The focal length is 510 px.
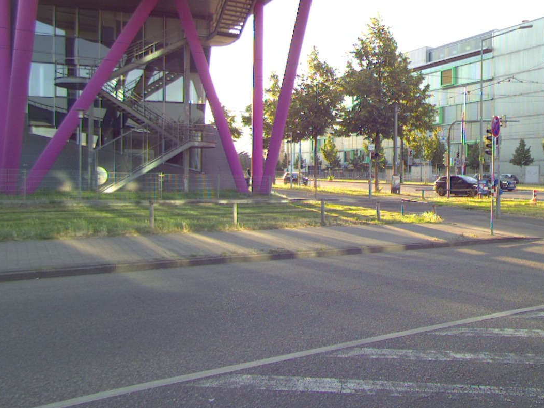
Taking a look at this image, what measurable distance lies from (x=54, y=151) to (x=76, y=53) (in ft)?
30.7

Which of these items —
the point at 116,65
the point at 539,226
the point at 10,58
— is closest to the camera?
the point at 539,226

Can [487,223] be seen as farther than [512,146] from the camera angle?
No

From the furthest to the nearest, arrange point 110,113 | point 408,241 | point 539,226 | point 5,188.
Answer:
point 110,113
point 5,188
point 539,226
point 408,241

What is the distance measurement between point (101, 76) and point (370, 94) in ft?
58.4

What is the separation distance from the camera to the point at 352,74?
3887cm

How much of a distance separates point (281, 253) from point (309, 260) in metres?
1.07

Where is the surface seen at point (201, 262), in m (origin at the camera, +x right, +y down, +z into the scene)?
(-1.22, 1.00, 9.48)

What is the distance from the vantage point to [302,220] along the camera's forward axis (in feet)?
48.2

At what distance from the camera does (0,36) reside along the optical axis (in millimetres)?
27609

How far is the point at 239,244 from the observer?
10.9 metres

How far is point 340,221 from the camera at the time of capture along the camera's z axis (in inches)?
589

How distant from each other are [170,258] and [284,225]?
4.81m

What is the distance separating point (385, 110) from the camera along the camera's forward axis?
1412 inches

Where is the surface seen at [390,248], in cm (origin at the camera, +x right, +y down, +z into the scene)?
(266, 95, 1118)

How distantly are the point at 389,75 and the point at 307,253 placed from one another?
29.6 metres

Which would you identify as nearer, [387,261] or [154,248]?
[387,261]

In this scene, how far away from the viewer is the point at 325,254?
10360mm

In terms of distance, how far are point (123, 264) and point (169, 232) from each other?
3.26 m

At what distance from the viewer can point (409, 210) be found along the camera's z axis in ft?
62.6

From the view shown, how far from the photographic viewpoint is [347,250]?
35.2ft

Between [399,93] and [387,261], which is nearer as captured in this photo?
[387,261]

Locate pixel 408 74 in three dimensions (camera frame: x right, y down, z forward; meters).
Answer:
(10.16, -9.25, 36.42)
